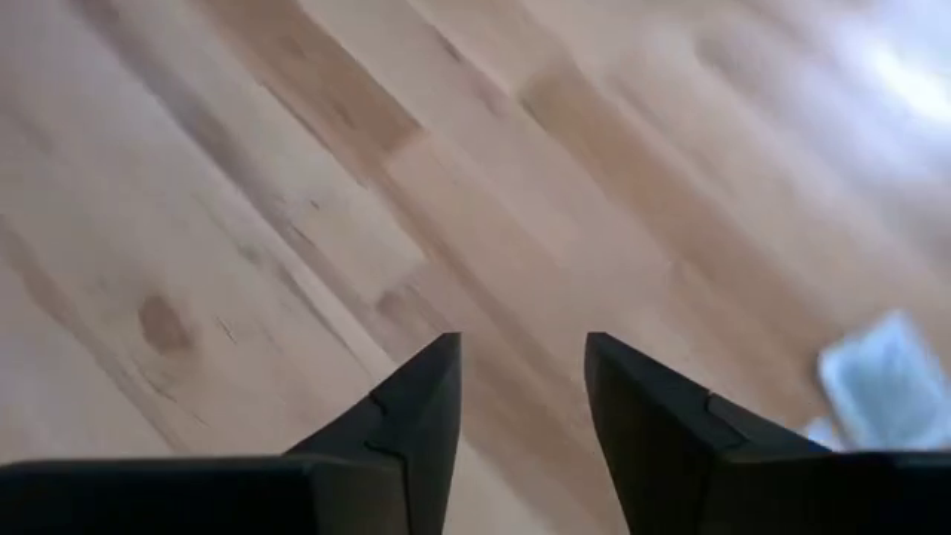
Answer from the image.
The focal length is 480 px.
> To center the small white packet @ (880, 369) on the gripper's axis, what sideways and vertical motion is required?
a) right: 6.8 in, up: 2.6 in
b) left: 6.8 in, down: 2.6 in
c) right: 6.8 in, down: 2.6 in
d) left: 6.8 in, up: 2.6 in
c
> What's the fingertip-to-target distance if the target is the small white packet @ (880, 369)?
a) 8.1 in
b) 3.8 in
a
